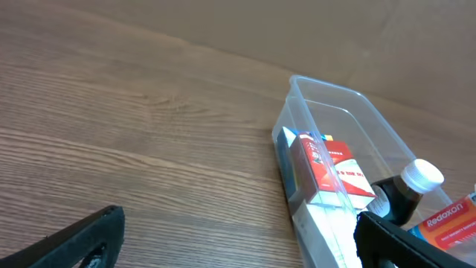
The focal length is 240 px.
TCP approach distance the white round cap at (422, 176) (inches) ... 4.8
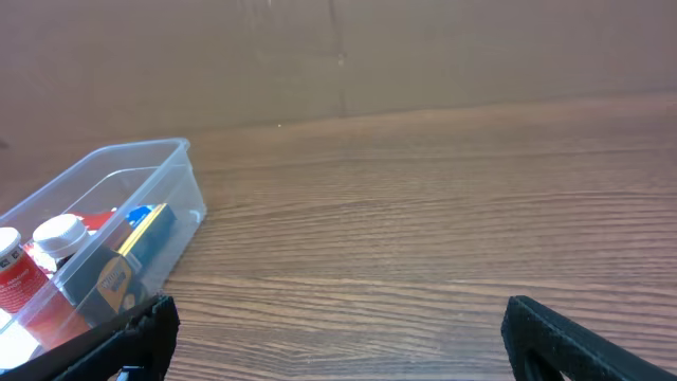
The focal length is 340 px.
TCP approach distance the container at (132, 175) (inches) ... 13.0
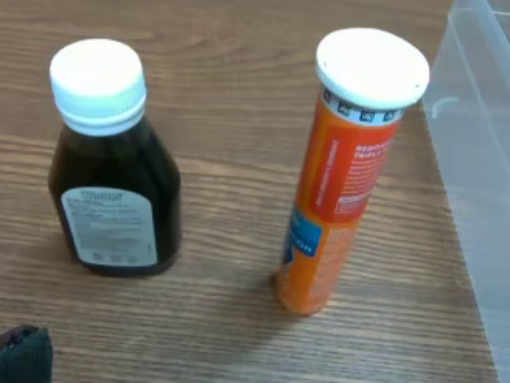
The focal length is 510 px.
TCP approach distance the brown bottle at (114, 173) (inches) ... 3.8
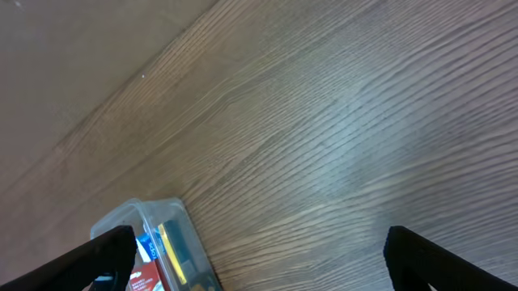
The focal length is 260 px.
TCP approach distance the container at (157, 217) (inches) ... 10.2
